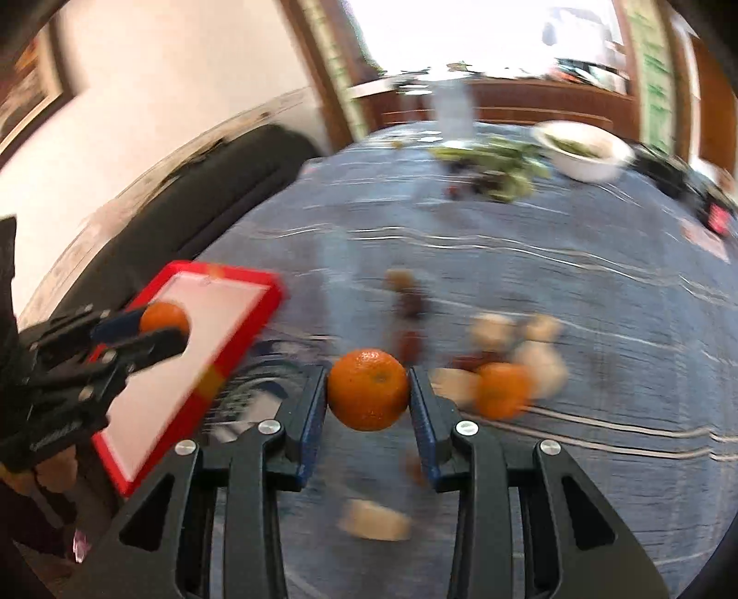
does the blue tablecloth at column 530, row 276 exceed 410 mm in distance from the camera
No
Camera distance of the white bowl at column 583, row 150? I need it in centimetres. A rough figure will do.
Estimated at 27 cm.
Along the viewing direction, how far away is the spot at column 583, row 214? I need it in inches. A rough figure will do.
It's about 9 in away.
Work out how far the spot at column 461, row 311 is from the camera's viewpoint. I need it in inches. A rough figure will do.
About 8 in.
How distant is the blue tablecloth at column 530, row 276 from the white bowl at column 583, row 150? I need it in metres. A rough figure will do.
That's roughly 0.26 m.
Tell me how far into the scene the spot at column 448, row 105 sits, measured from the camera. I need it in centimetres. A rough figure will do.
It's about 37 cm away.
